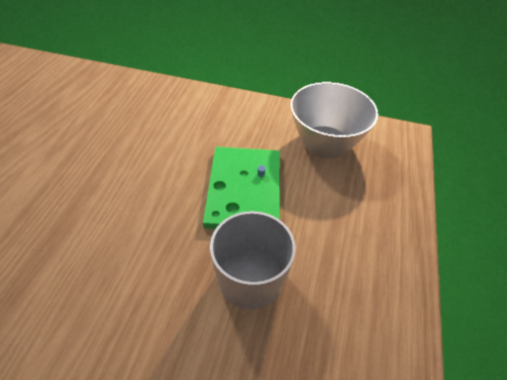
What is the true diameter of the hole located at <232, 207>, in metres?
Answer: 0.017
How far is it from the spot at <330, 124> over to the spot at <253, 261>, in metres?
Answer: 0.265
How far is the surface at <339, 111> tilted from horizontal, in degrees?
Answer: 66
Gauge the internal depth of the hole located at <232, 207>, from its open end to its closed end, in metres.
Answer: 0.007
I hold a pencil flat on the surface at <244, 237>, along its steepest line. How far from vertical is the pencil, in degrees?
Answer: 6
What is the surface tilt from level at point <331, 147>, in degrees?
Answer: 68
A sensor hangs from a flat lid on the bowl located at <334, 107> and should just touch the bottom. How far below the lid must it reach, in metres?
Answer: 0.060
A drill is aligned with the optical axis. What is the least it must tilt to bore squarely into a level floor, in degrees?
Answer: 40
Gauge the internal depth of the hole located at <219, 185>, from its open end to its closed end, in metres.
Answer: 0.007
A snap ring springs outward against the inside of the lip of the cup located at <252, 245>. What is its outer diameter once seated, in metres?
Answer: 0.076
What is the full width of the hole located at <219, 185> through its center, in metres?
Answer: 0.016
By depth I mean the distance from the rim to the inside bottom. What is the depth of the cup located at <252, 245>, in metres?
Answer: 0.060
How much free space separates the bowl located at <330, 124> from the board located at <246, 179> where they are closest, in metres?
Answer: 0.034
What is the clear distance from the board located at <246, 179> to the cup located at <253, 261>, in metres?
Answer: 0.026
